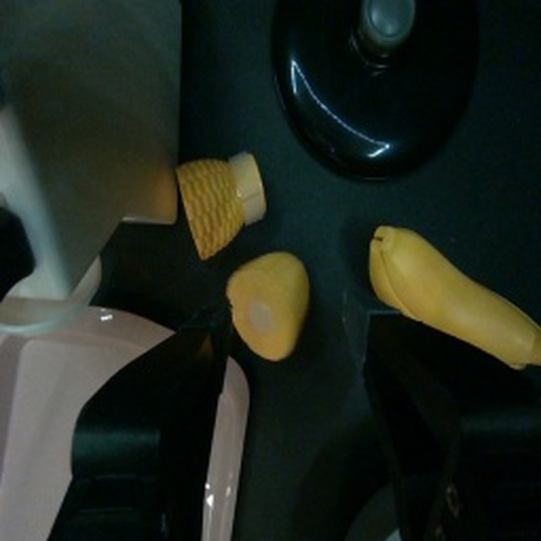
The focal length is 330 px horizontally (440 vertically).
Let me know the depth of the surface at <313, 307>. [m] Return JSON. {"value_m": 0.206}
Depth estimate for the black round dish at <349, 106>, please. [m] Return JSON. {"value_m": 0.192}
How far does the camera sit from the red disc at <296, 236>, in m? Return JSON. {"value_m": null}
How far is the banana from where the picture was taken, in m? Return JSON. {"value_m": 0.172}
